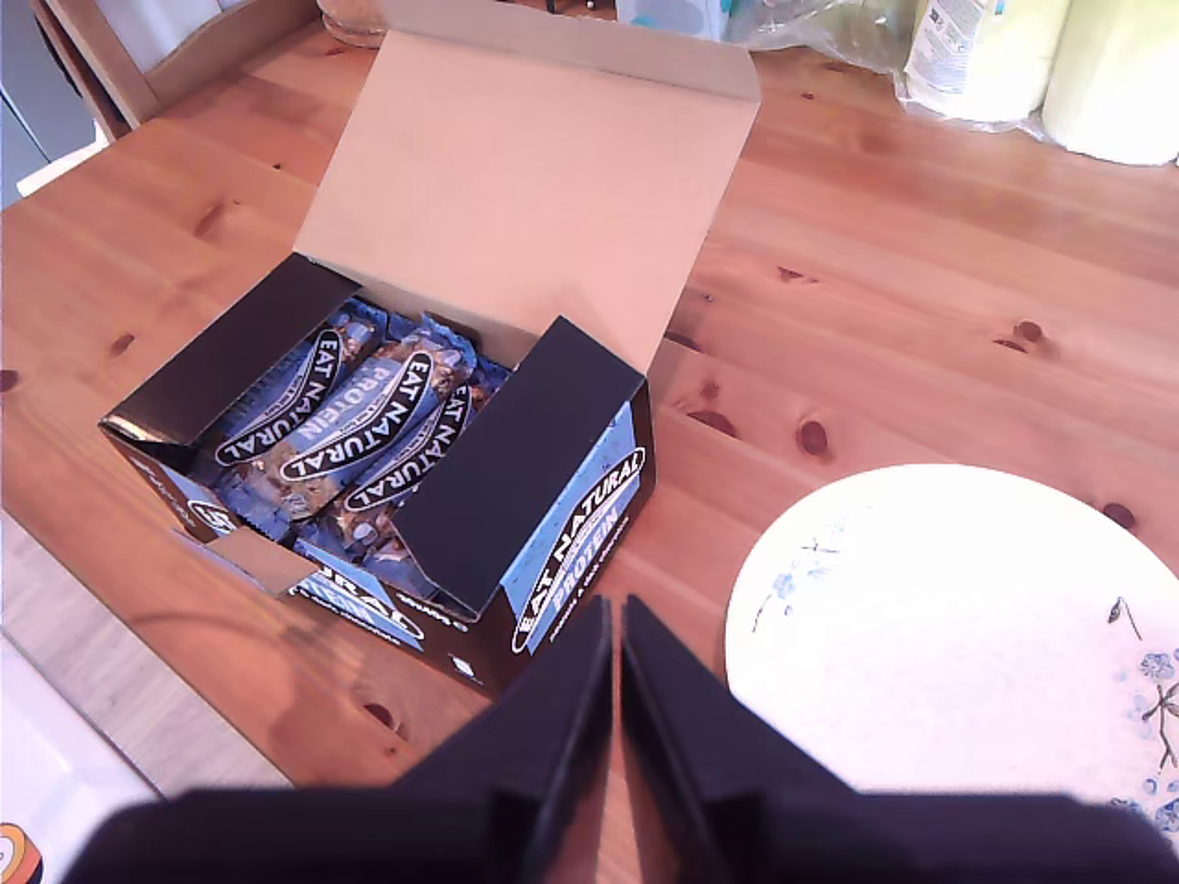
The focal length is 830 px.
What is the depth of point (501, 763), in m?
0.08
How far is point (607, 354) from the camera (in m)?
0.39
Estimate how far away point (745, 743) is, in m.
0.09
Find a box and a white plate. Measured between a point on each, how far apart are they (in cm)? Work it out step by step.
Box: at (525, 179), depth ≈ 43.4 cm
White plate: at (947, 627), depth ≈ 38.6 cm
Gap across the image ≈ 29.8 cm
Depth gap = 43.4 - 38.6 = 4.8 cm
Total distance = √(gap across the image² + depth gap²) = √(29.8² + 4.8²) = 30.2 cm
